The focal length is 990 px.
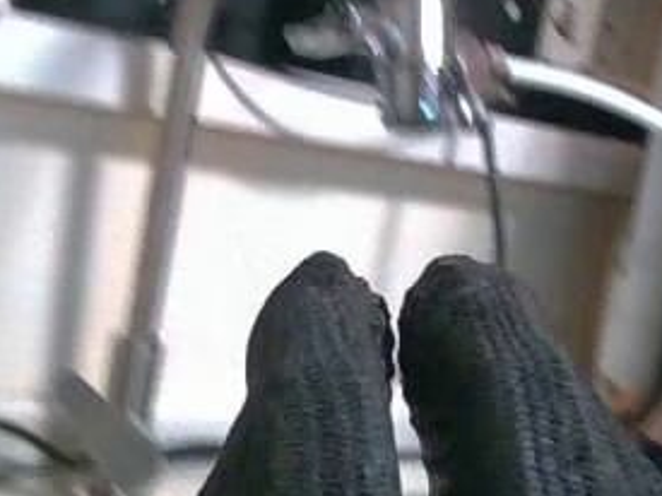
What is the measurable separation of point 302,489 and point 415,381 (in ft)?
0.07

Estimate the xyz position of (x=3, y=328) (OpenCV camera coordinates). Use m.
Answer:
(-0.178, 0.044, 0.518)

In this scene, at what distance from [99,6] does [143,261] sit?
18.9 cm

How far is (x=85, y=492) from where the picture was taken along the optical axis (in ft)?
1.63

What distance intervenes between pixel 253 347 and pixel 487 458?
27 millimetres

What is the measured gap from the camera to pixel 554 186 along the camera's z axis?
0.69 meters

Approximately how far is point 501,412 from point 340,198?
54.6 cm

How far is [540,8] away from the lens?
0.72 metres

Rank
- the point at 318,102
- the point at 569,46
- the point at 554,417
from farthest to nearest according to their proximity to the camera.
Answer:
1. the point at 569,46
2. the point at 318,102
3. the point at 554,417

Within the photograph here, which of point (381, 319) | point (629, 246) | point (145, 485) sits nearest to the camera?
point (381, 319)

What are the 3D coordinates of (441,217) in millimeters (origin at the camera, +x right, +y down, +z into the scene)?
(76, -20, 666)

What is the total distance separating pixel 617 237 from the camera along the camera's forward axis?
747mm

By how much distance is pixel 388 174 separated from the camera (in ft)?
2.07

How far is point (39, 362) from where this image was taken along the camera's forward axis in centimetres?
53.3

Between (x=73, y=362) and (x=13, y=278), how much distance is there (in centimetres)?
6.1

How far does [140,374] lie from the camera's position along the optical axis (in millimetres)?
495

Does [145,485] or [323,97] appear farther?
[323,97]

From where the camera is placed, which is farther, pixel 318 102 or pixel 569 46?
pixel 569 46

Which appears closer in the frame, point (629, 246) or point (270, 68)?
point (270, 68)

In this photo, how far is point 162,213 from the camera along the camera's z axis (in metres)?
0.48

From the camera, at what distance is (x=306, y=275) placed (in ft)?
0.31

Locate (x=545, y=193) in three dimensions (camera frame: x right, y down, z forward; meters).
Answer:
(0.154, -0.039, 0.700)

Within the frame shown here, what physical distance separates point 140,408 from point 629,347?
1.046ft
